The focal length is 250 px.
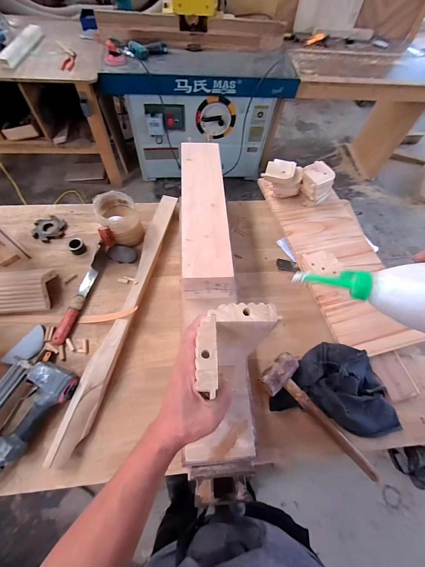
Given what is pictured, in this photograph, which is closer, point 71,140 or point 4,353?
point 4,353

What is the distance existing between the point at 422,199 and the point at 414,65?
934 millimetres

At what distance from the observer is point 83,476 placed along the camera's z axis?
52.9 centimetres

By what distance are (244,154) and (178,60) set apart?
2.108ft

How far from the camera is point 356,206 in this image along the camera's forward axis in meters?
1.952

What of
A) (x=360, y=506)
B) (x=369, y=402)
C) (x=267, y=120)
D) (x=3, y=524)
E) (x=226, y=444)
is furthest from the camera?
(x=267, y=120)

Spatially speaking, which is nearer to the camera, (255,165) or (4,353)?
(4,353)

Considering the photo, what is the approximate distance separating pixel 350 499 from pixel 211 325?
1.424 meters

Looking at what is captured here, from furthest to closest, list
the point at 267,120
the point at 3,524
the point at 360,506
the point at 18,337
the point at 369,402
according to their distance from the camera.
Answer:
the point at 267,120 → the point at 360,506 → the point at 3,524 → the point at 18,337 → the point at 369,402

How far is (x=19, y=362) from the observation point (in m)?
0.576

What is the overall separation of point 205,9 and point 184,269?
157.2 cm

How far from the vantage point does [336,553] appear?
1.081 meters

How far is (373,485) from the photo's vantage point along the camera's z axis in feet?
3.807

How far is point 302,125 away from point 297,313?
224.4 centimetres

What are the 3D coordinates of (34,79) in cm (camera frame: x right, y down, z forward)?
(-90.7, -103.8, 125.2)

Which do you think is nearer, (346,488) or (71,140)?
(346,488)

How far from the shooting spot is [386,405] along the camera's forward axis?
1.974 ft

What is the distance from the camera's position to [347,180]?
2.130m

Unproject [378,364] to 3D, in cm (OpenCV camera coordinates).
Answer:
(45.5, 22.1, 67.2)

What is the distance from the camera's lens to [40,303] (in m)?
0.667

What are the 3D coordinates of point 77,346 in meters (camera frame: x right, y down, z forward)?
(-0.359, 0.167, 0.653)

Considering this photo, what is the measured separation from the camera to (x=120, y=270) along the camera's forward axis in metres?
0.769

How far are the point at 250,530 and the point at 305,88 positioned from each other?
5.997 ft
